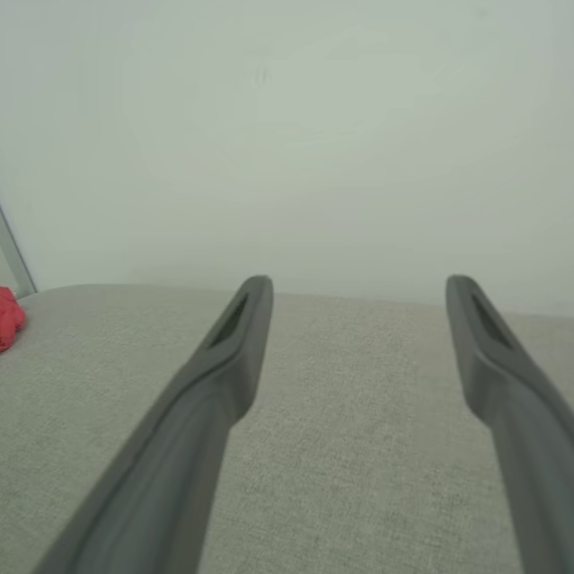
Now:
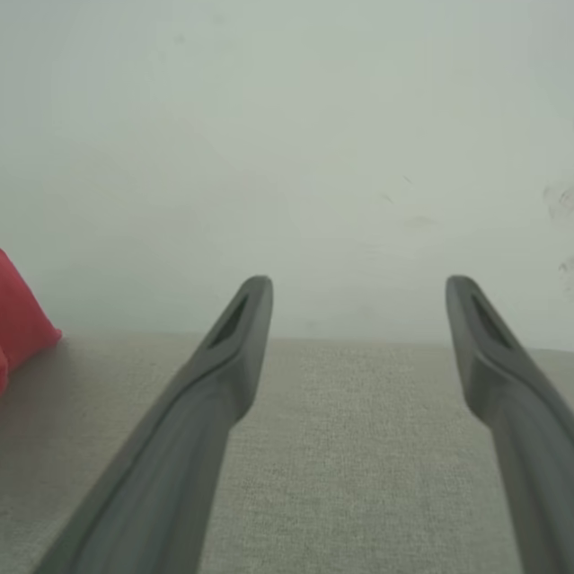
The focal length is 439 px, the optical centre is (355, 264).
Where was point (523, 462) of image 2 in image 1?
on the gripper
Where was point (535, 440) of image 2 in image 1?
on the gripper
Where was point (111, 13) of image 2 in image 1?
[385, 26]
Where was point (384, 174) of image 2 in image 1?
out of view
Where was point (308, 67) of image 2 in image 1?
[573, 46]
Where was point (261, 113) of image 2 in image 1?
[522, 98]
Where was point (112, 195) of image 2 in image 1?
[379, 187]
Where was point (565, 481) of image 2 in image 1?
on the gripper
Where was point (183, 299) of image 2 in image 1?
[436, 279]
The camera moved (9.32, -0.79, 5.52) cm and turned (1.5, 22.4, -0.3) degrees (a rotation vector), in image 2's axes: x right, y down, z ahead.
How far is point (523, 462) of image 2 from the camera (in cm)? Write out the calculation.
Match in image 1: it moves with the camera, so can't triangulate
Depth by eye: about 6.7 cm
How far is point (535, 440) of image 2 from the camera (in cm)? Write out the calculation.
Match in image 1: it moves with the camera, so can't triangulate
Depth by eye: about 6.7 cm
